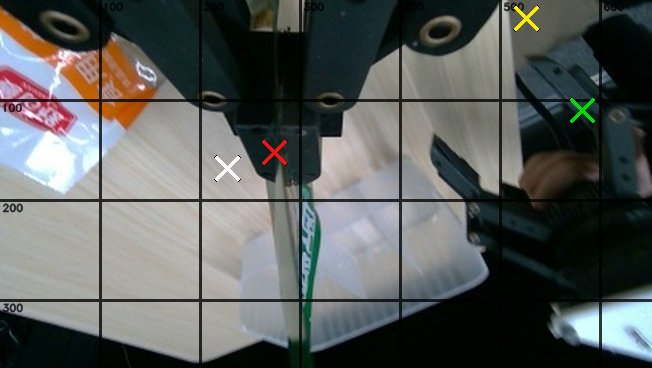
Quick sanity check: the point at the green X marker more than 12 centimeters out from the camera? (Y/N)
Y.
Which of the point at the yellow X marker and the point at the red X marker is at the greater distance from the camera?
The point at the yellow X marker.
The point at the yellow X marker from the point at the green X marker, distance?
~24 centimeters.
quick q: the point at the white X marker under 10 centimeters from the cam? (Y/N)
N.
